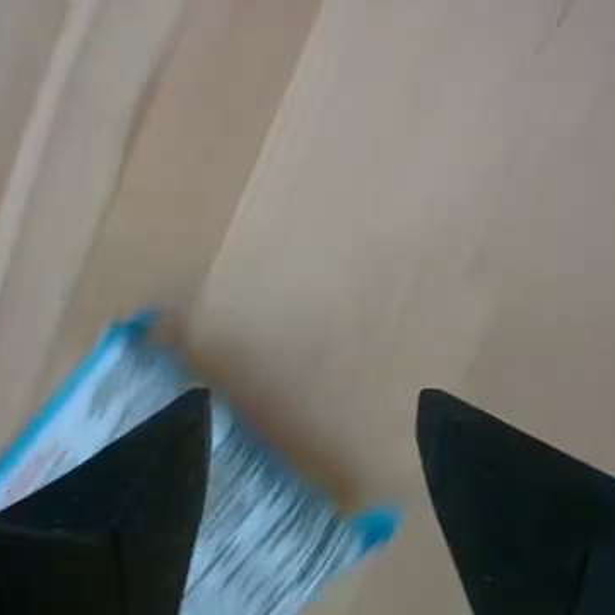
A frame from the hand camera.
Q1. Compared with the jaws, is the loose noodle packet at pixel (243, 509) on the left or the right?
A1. Left

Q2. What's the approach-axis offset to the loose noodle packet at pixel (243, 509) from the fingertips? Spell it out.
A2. Six centimetres

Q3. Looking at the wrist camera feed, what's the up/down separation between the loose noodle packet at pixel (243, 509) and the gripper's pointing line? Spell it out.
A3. Seven centimetres down

